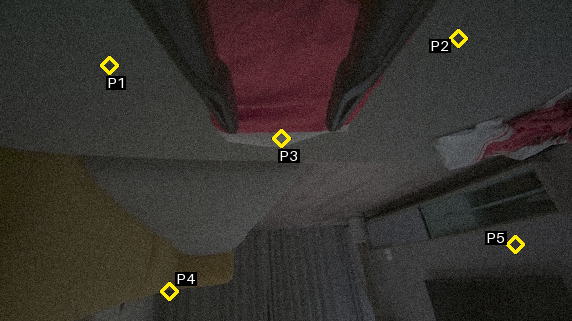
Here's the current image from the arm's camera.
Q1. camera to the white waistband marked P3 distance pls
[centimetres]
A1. It's about 24.7 cm away.

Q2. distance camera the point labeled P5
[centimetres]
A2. 170.8 cm, roughly.

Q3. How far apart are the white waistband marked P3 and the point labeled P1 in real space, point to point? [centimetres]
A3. 17.9 cm

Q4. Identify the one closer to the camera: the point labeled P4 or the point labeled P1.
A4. The point labeled P1 sits closer.

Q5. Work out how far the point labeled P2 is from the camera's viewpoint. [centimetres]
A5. That's 21.8 cm.

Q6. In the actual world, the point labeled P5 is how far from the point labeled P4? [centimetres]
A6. Best guess: 379.5 cm.

